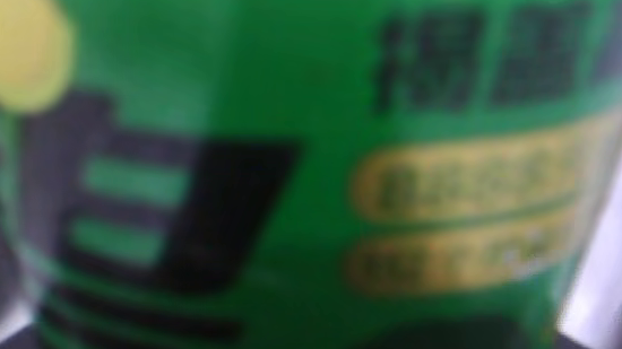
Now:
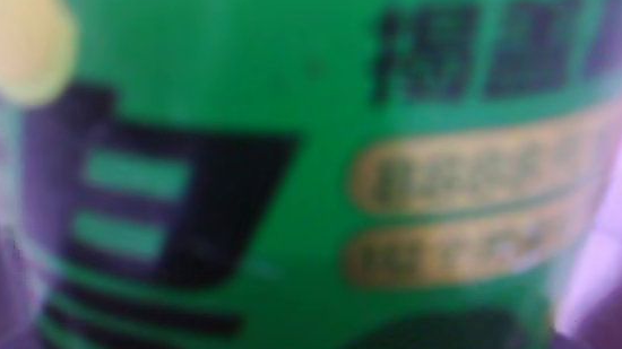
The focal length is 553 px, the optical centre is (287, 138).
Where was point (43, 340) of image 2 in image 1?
on the gripper
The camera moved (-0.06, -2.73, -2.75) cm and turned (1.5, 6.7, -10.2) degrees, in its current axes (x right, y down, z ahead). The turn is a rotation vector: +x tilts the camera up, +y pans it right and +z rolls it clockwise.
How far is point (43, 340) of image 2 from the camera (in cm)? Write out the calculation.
Same point in image 1: it moves with the camera, so can't triangulate
Depth ≈ 7.2 cm
